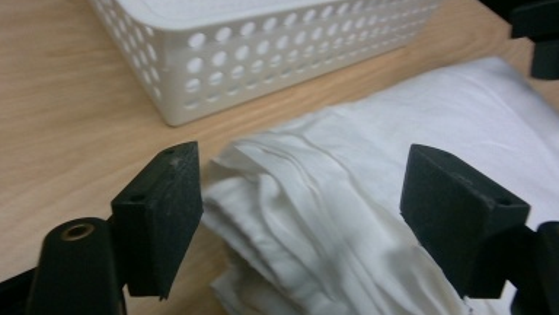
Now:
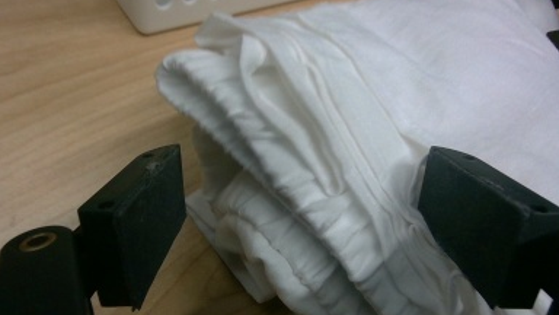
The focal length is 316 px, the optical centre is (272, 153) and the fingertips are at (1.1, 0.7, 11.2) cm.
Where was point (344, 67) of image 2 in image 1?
[340, 181]
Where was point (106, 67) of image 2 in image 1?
[142, 160]
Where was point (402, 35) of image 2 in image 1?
[392, 140]
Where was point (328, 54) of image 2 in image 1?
[327, 171]
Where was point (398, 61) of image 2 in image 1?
[389, 167]
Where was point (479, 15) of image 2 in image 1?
[456, 120]
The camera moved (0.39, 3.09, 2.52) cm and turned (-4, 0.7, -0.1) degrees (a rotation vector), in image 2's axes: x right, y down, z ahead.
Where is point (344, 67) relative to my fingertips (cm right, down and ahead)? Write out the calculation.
Match in image 1: (340, 181)
Lens distortion: small
With the camera's turn undone = (340, 181) rotated by (4, -0.7, 0.1) degrees = (336, 159)
Disparity in y = 159 - 67 = 92 px
Pixels from centre = 159 - 153 = 6 px
Depth = (focal length * move down - pixels from centre * move ahead) / disparity = (316 * 3.09 - 6 * 2.52) / 92 = (976.44 - 15.12) / 92 = 961.32 / 92 = 10.4 cm
Right of the camera = (x - centre x) * depth / focal length = (344 - 272) * 10.4 / 316 = 2.4 cm
Down from the camera = (y - centre y) * depth / focal length = (67 - 153) * 10.4 / 316 = -2.8 cm
Offset = (right, down, depth) - fingertips = (2.4, -2.8, 10.4) - (1.1, 0.7, 11.2) = (1.3, -3.5, -0.8) cm
Between the fingers? no
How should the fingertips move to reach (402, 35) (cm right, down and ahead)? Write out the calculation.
Match in image 1: (392, 140)
Lens distortion: small
With the camera's turn undone = (392, 140) rotated by (4, -0.7, 0.1) degrees = (388, 118)
Disparity in y = 118 - 35 = 83 px
Pixels from centre = 118 - 153 = -35 px
Depth = (focal length * move down - pixels from centre * move ahead) / disparity = (316 * 3.09 - (-35) * 2.52) / 83 = (976.44 - (-88.2)) / 83 = 1064.64 / 83 = 12.8 cm
Right of the camera = (x - centre x) * depth / focal length = (402 - 272) * 12.8 / 316 = 5.3 cm
Down from the camera = (y - centre y) * depth / focal length = (35 - 153) * 12.8 / 316 = -4.8 cm
Offset = (right, down, depth) - fingertips = (5.3, -4.8, 12.8) - (1.1, 0.7, 11.2) = (4.2, -5.5, 1.6) cm
Between the fingers? no
